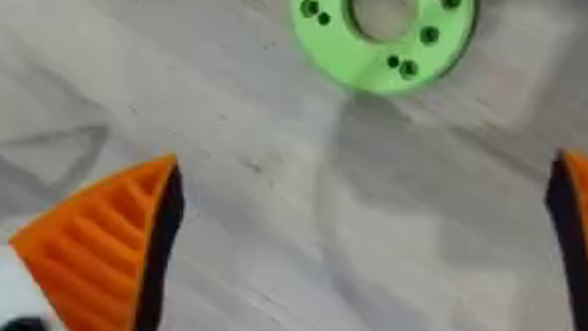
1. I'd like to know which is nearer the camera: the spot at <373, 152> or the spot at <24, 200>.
The closer one is the spot at <373, 152>.
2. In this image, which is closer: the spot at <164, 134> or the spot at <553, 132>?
The spot at <553, 132> is closer.
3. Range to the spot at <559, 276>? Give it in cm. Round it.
Estimated at 37 cm.
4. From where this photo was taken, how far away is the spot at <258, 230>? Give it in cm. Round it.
It's about 41 cm away.
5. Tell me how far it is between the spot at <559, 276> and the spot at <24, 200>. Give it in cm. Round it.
~31 cm
